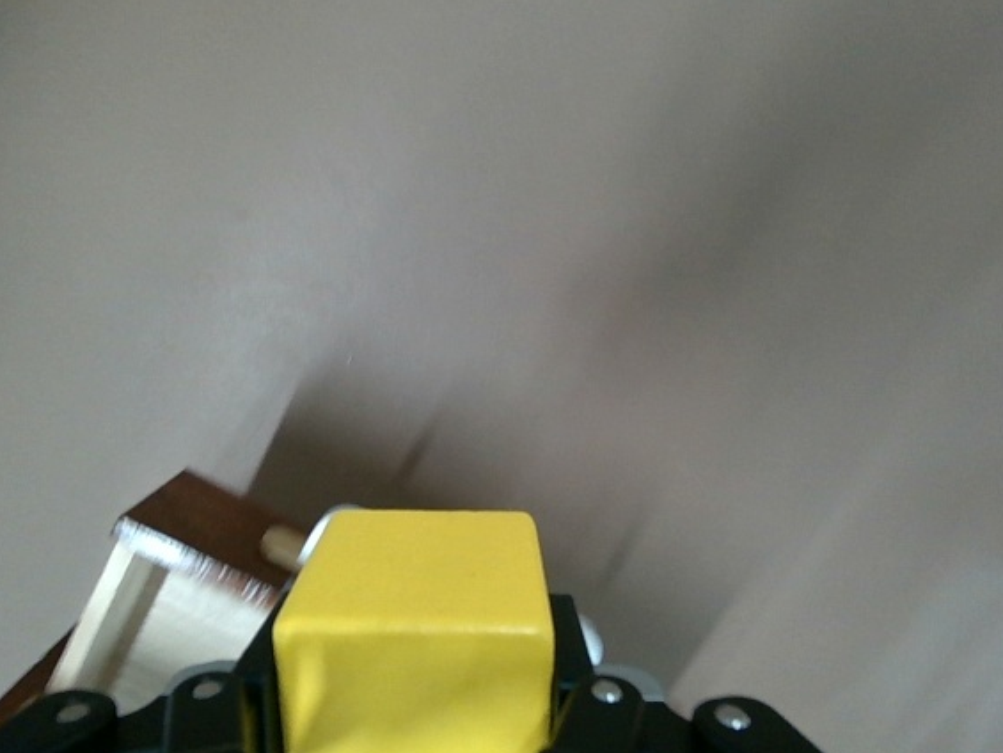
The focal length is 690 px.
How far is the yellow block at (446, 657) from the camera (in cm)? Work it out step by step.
Real span ≈ 5.0 cm
Endpoints: (277, 657), (552, 657)
Apparent span = 552 − 277 = 275 px
Depth = focal length × real span ÷ apparent span = 690 × 5.0 ÷ 275 = 12.5 cm
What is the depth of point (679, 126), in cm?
44.1
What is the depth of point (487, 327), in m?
0.473
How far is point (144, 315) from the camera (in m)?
0.476
